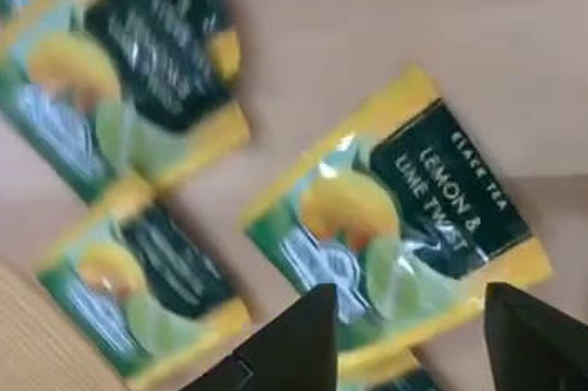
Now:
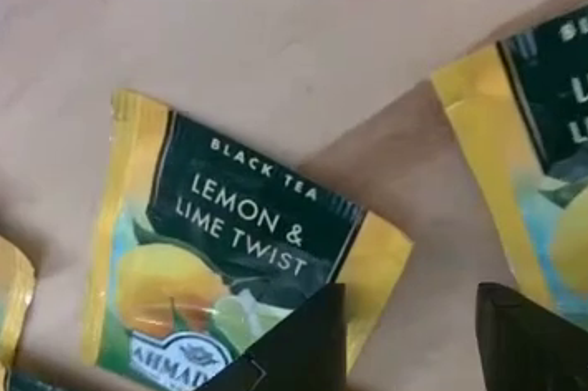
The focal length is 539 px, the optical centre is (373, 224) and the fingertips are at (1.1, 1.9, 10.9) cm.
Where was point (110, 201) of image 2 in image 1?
[342, 130]
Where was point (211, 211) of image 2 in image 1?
[423, 176]
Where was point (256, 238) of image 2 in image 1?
[444, 211]
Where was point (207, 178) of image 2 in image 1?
[435, 154]
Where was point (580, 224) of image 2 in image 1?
out of view
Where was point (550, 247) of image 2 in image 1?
out of view
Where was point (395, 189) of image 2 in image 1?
[555, 226]
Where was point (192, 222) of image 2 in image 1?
[404, 177]
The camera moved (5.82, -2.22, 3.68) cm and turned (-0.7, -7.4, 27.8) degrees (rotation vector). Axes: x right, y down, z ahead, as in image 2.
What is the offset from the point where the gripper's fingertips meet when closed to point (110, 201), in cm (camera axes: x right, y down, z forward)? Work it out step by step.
Match in image 1: (342, 130)
Lens distortion: small
Corrected for the turn = (342, 130) rotated by (0.7, 7.4, -27.8) degrees = (367, 133)
Disparity in x = 367 - 110 = 257 px
Pixels from centre = 367 - 373 = -6 px
Depth = (focal length * move right - pixels from centre * move ahead) / disparity = (539 * 5.82 - (-6) * 3.68) / 257 = (3136.98 - (-22.08)) / 257 = 3159.06 / 257 = 12.3 cm
Right of the camera = (x - centre x) * depth / focal length = (110 - 373) * 12.3 / 539 = -6.0 cm
Down from the camera = (y - centre y) * depth / focal length = (201 - 224) * 12.3 / 539 = -0.5 cm
From the fingertips = (right, down, depth) - fingertips = (-6.0, -0.5, 12.3) - (1.1, 1.9, 10.9) = (-7.1, -2.4, 1.4) cm
Between the fingers? no
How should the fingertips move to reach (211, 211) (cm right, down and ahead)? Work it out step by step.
Match in image 1: (423, 176)
Lens distortion: small
Corrected for the turn = (423, 176) rotated by (0.7, 7.4, -27.8) degrees = (461, 134)
Disparity in x = 461 - 211 = 250 px
Pixels from centre = 461 - 373 = 88 px
Depth = (focal length * move right - pixels from centre * move ahead) / disparity = (539 * 5.82 - 88 * 3.68) / 250 = (3136.98 - 323.84) / 250 = 2813.14 / 250 = 11.3 cm
Right of the camera = (x - centre x) * depth / focal length = (211 - 373) * 11.3 / 539 = -3.4 cm
Down from the camera = (y - centre y) * depth / focal length = (211 - 224) * 11.3 / 539 = -0.3 cm
From the fingertips = (right, down, depth) - fingertips = (-3.4, -0.3, 11.3) - (1.1, 1.9, 10.9) = (-4.5, -2.2, 0.4) cm
Between the fingers? no
